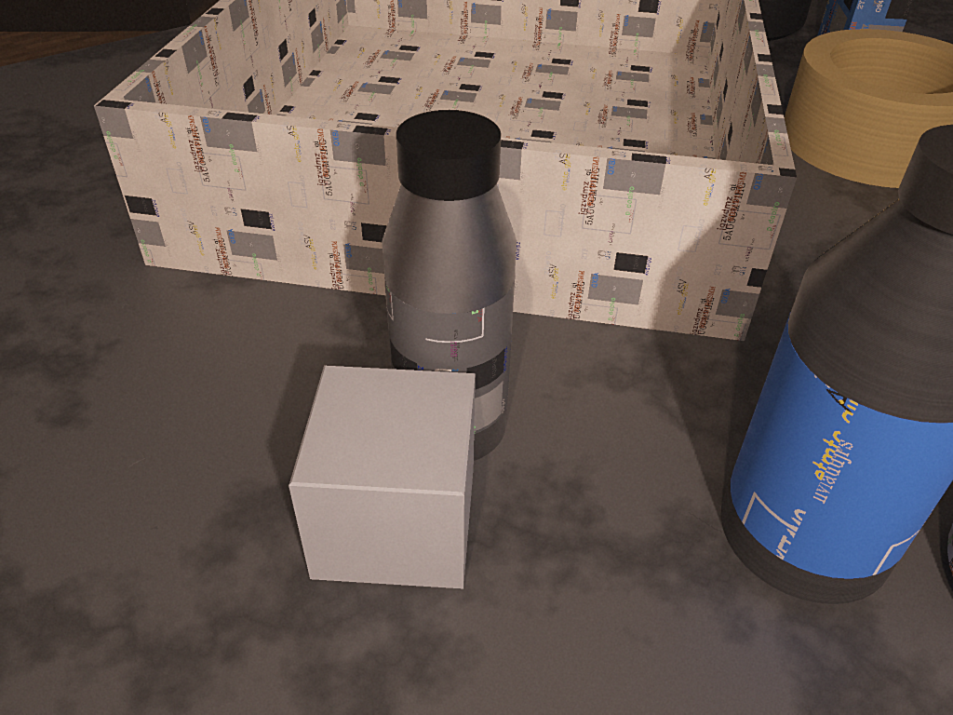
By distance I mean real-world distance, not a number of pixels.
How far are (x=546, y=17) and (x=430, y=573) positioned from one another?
1.473ft

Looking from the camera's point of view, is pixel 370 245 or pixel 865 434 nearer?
pixel 865 434

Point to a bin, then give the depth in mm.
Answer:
(501,69), 547 mm

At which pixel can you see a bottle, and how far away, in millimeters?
(452, 261), 236 millimeters

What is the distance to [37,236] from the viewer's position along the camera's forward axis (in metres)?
0.399

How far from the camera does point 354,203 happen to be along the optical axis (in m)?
0.338

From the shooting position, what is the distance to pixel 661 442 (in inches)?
12.02

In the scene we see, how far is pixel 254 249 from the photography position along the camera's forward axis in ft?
1.196

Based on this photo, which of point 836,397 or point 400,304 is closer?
point 836,397

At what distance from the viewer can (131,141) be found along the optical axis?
1.105ft

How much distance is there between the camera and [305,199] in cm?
34.1

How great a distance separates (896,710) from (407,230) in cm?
19.8

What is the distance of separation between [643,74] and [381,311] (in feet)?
0.967

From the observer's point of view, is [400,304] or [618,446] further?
[618,446]

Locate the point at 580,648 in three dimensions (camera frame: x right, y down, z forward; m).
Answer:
(0.031, 0.088, 0.244)

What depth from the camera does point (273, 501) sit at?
282 millimetres

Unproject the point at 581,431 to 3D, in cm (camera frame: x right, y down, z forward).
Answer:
(4.0, 2.8, 30.9)

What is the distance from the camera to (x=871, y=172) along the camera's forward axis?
443mm

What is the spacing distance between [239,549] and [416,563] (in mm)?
63
